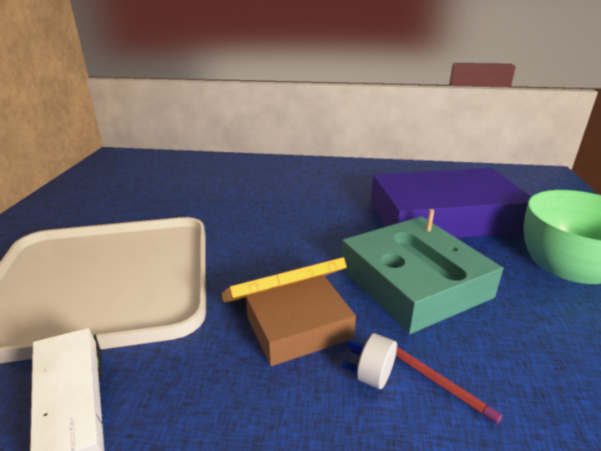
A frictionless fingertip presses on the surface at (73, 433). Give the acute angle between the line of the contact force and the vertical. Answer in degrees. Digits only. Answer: 17
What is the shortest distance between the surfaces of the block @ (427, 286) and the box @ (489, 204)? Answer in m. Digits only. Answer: 0.004
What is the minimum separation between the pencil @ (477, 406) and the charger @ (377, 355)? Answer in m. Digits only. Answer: 0.012
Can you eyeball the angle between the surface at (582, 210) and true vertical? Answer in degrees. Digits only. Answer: 7
